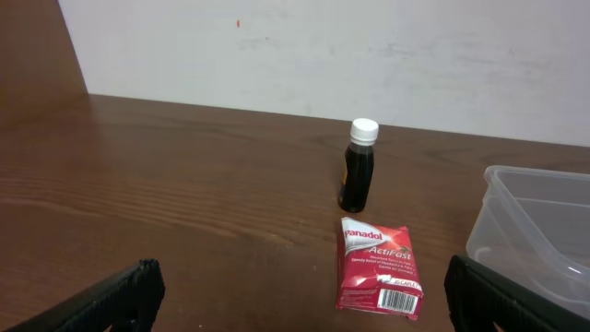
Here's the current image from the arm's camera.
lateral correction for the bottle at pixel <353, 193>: Right 2.6 inches.
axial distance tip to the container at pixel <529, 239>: 4.2 inches.
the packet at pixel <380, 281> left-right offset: Right 2.7 inches.
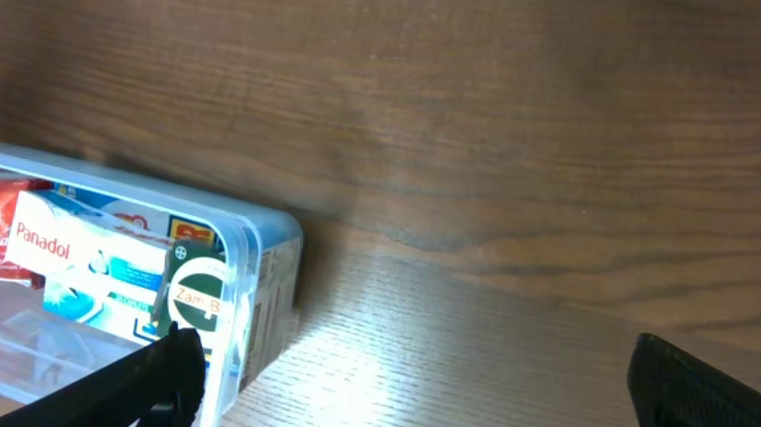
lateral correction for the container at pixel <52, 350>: Left 10.8 inches.
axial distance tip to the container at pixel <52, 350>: 6.8 inches.
